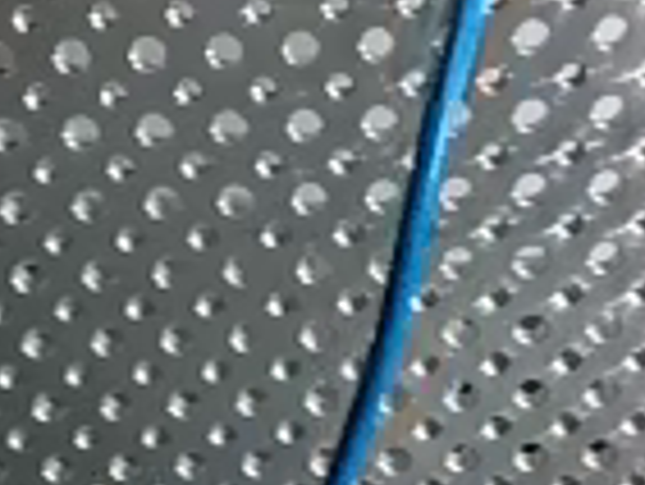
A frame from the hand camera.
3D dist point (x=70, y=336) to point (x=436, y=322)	10.4 centimeters
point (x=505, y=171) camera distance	37.2 centimeters
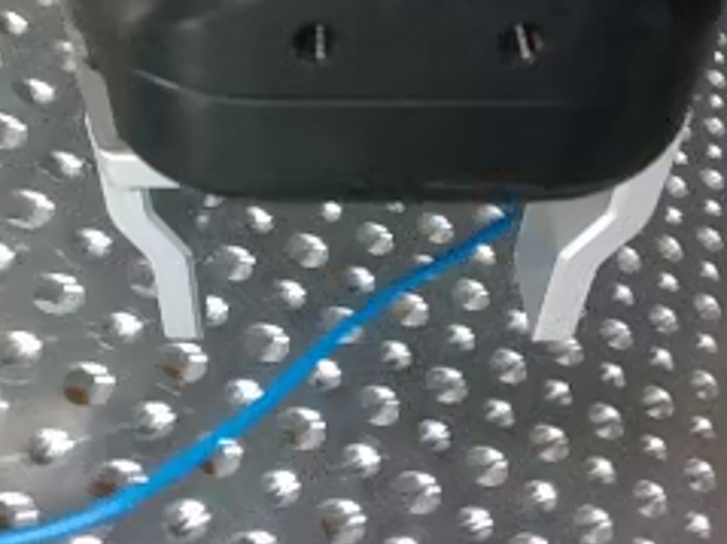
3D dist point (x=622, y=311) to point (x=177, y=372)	12.8 centimeters
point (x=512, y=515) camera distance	20.1 centimeters
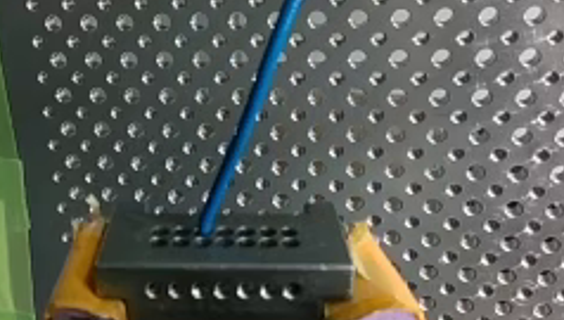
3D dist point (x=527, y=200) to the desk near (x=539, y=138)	3.4 centimeters
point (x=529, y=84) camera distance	35.9 centimeters
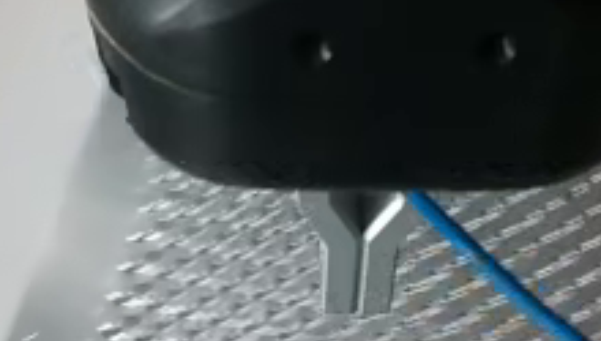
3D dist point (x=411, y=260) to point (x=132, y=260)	16.0 centimeters
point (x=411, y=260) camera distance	44.1 centimeters
